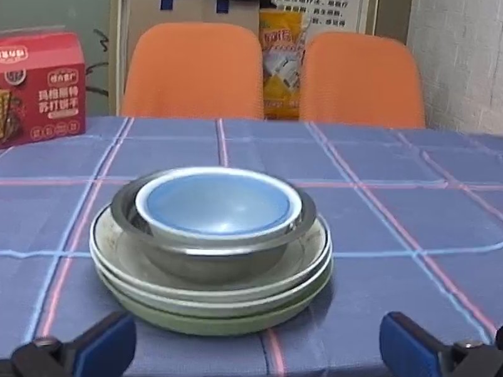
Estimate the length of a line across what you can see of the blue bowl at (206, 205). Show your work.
Physical size ≈ 11.6 cm
Edges: (136, 206), (301, 206)
Size in pixels = 301 - 136 = 165 px
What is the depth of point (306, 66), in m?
1.227
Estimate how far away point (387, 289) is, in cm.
35.4
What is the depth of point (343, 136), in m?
0.750
